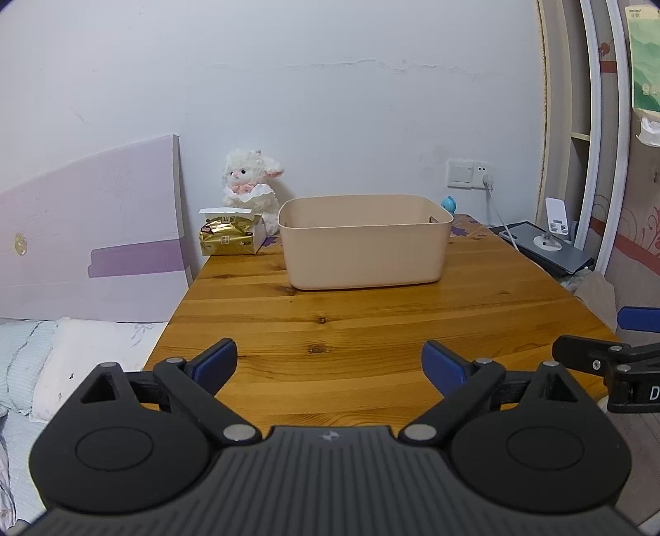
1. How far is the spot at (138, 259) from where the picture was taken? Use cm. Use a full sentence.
In camera coordinates, the spot at (138, 259) has a depth of 79.1 centimetres.
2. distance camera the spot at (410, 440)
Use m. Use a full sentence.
In this image, the depth of the spot at (410, 440) is roughly 0.058 metres.
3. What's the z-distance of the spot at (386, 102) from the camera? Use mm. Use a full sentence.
Measured from the camera, the spot at (386, 102) is 766 millimetres away.
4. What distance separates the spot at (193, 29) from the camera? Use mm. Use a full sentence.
Seen from the camera, the spot at (193, 29) lies at a depth of 614 millimetres.
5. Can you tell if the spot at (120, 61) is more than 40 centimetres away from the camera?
yep
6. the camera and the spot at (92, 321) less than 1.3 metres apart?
yep
